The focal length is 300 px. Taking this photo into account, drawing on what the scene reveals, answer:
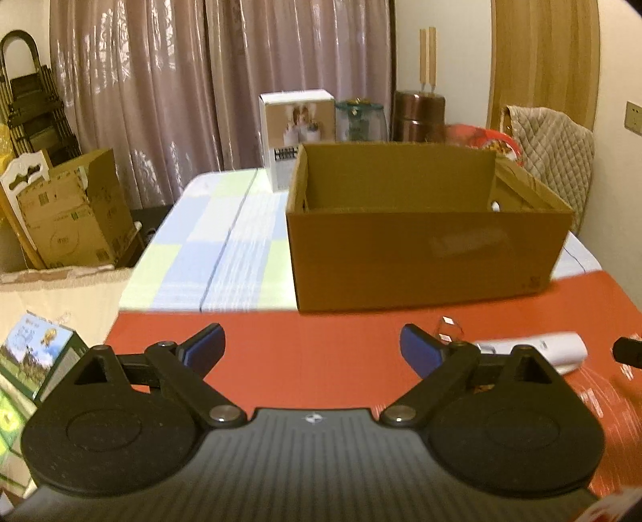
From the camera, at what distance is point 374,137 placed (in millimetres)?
562

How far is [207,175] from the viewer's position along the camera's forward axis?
0.695 m

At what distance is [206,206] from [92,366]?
0.532m

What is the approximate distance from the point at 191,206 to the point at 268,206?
0.163 meters

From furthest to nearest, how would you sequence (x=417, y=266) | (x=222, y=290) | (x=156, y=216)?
(x=156, y=216)
(x=222, y=290)
(x=417, y=266)

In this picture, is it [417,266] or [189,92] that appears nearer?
[417,266]

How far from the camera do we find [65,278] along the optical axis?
33.02 inches

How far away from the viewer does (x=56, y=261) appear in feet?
2.890

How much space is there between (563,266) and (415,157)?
0.310 metres

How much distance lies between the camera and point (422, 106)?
505 millimetres

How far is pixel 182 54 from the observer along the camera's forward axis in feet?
3.560

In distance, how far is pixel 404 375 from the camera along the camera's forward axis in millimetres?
270

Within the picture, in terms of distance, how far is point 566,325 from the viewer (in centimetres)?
28.2

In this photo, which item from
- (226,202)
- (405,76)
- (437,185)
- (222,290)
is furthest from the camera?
(405,76)

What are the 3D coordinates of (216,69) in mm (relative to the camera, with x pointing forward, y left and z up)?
(1153, 462, 872)

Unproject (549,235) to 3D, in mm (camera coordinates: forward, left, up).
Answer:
(269, -271, 24)

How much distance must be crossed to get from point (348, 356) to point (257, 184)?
0.454 m

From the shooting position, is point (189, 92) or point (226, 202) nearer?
point (226, 202)

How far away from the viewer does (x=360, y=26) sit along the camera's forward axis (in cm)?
108.3

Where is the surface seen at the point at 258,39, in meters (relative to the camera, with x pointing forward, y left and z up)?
(1.078, 0.254, 0.975)

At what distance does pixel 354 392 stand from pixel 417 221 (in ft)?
0.556

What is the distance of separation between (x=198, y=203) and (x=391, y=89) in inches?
45.81

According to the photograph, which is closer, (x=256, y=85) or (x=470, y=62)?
(x=470, y=62)
